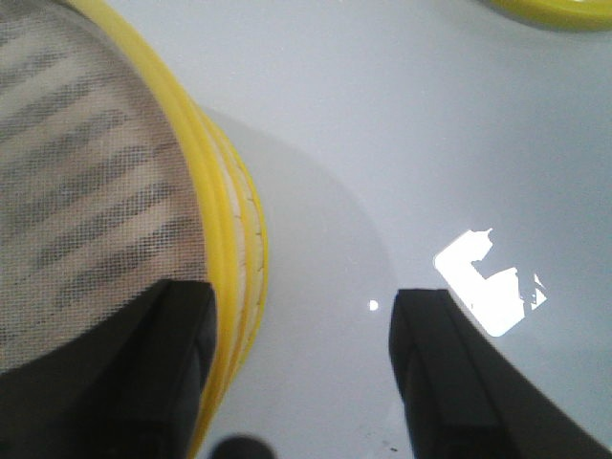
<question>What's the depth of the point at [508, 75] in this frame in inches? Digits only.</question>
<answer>10.3</answer>
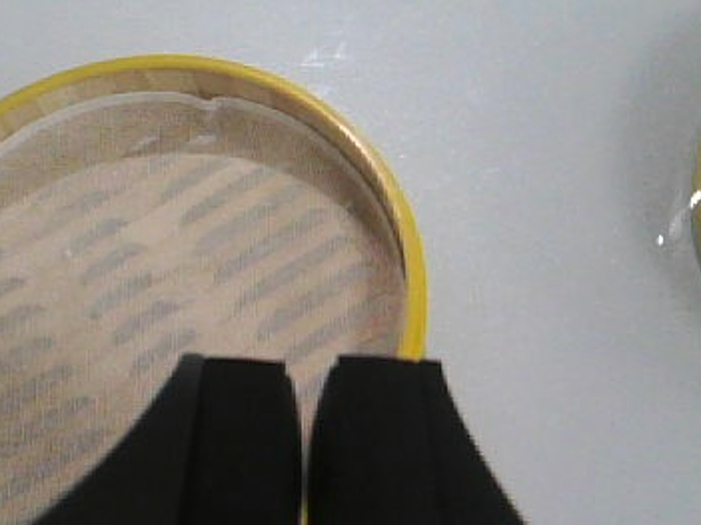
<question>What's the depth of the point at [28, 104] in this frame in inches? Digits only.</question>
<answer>16.2</answer>
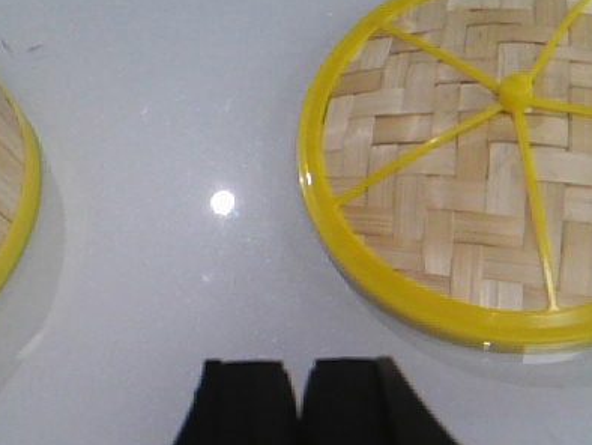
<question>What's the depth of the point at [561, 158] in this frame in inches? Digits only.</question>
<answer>13.4</answer>
